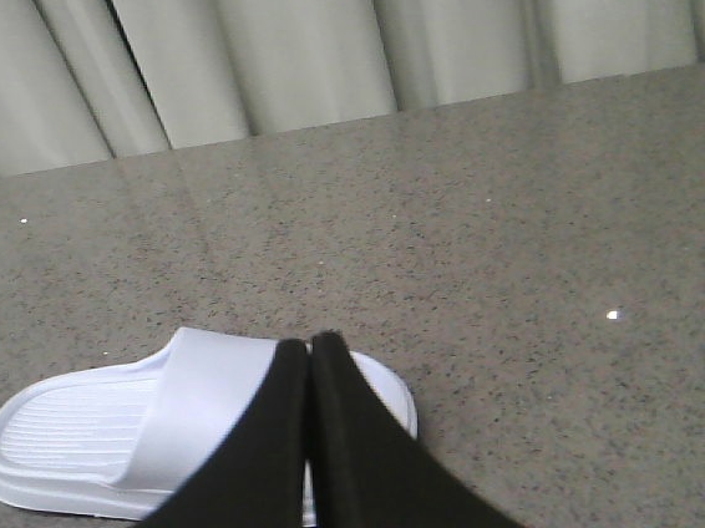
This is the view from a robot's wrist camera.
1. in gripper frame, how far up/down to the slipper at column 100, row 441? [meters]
0.157 meters down
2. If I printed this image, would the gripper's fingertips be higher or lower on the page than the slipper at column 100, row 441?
higher
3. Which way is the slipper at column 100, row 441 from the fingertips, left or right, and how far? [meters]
0.111 meters left
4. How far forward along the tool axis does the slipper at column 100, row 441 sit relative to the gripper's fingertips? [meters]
0.169 meters
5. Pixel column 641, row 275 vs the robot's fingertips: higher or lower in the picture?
higher
